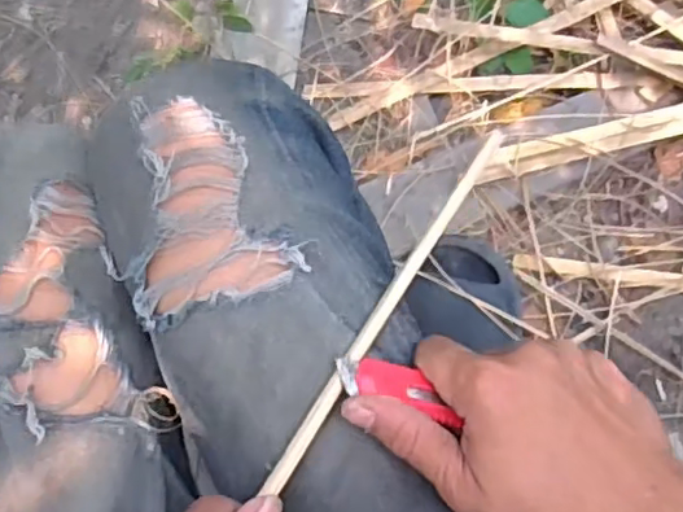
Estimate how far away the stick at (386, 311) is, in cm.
36.8
